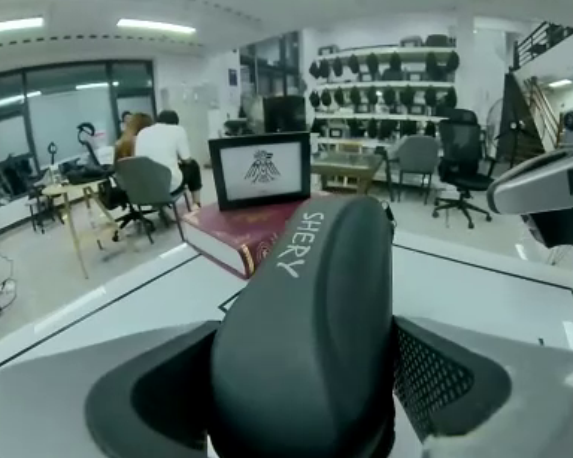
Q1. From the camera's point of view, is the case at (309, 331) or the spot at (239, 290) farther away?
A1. The spot at (239, 290)

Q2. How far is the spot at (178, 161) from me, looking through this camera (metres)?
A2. About 1.951 metres

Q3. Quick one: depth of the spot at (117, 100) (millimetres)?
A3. About 3572 millimetres

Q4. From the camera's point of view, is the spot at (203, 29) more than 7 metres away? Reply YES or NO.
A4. NO

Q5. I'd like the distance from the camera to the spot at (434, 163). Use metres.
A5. About 2.018 metres

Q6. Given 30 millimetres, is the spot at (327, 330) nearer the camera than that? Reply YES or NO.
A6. NO

